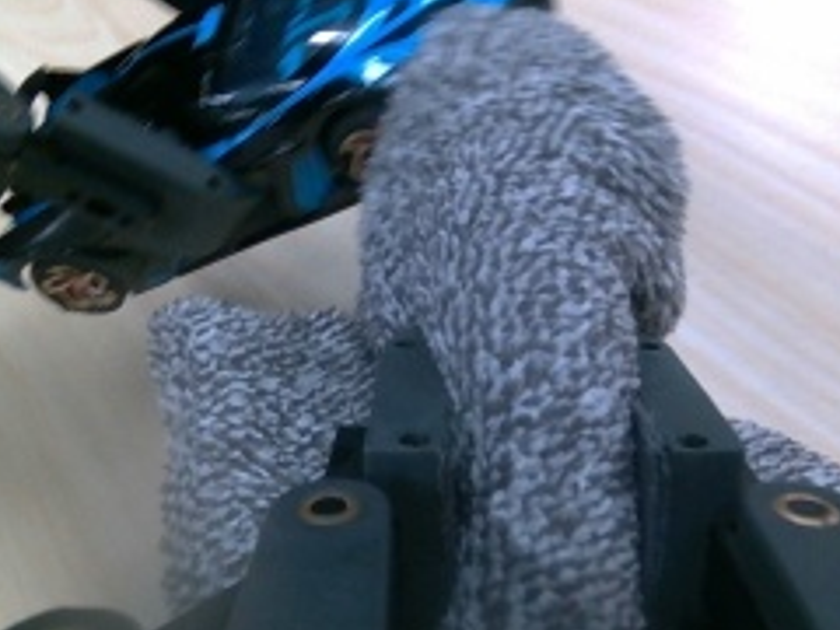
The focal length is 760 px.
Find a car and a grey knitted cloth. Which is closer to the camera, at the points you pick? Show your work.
Car: pixel (257, 85), depth: about 14.9 cm
Grey knitted cloth: pixel (523, 197), depth: about 8.9 cm
Compare the depths: 8.9 < 14.9
Answer: grey knitted cloth
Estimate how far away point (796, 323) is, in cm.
19.9
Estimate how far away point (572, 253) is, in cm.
8.5
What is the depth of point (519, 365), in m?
0.080
